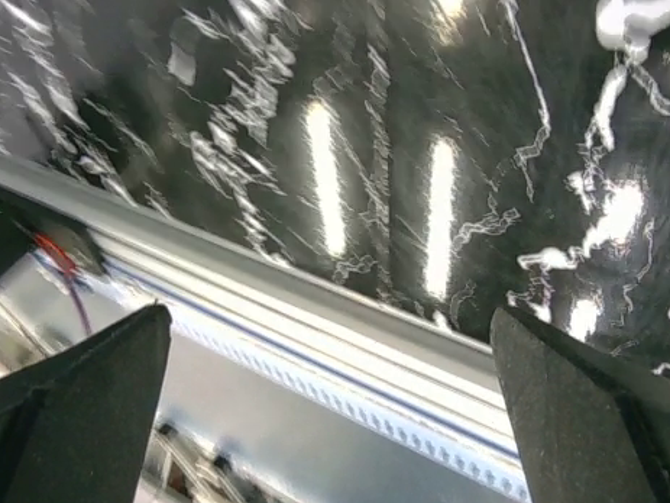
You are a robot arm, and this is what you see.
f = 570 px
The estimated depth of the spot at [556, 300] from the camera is 240 millimetres.
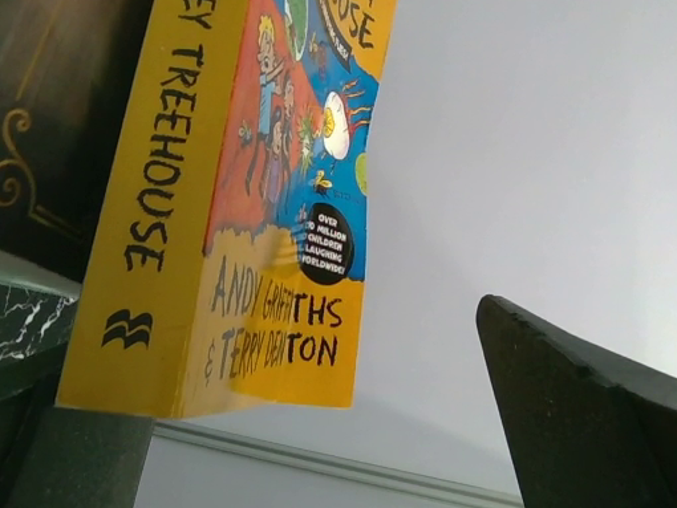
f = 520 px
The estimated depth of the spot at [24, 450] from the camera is 76 millimetres.
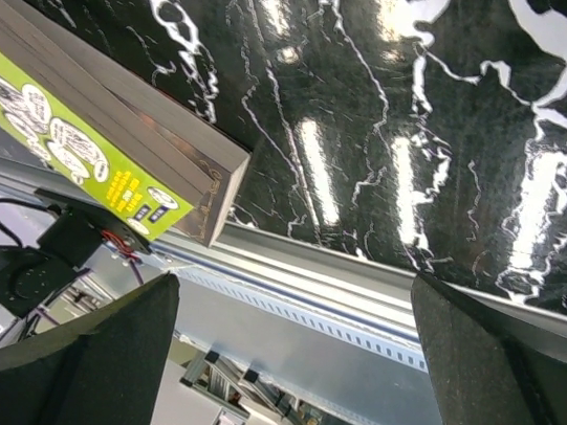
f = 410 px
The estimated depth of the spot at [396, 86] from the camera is 180 millimetres.
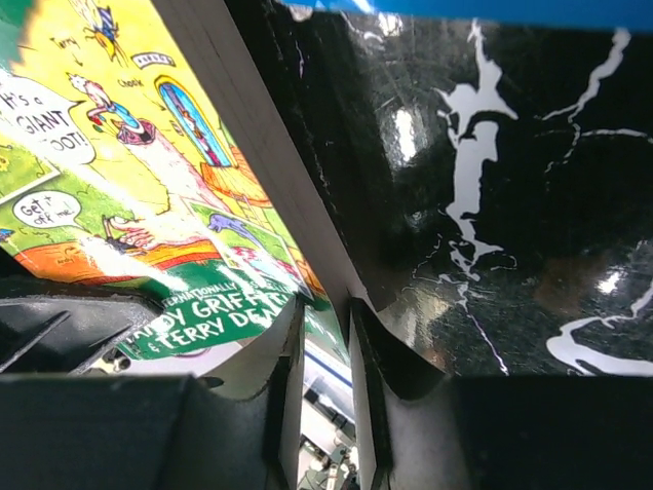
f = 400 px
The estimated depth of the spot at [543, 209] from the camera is 70 millimetres.
